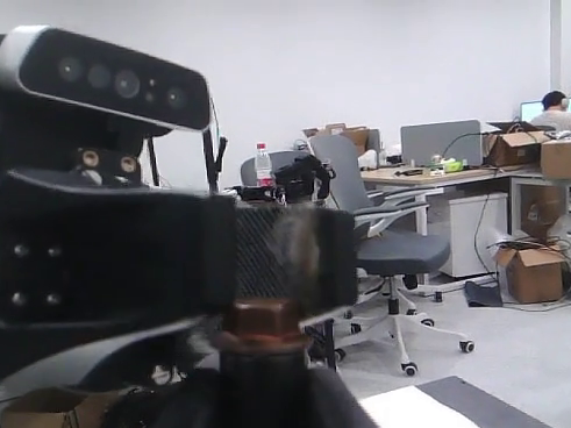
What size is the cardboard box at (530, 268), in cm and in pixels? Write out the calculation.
Physical span ≈ 29.5 cm
Opposite edges: (530, 248), (531, 303)
Span in the image = √((531 - 530)² + (303 - 248)²) = 55 px
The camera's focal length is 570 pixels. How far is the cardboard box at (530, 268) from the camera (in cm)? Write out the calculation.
Distance = focal length · physical span / span in the image = 570 · 29.5 / 55 = 305.7 cm
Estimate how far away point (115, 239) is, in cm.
13.0
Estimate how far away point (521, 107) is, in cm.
495.0
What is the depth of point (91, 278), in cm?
13.8
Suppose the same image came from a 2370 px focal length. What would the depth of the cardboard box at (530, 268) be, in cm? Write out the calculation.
Distance = focal length · physical span / span in the image = 2370 · 29.5 / 55 = 1271.2 cm
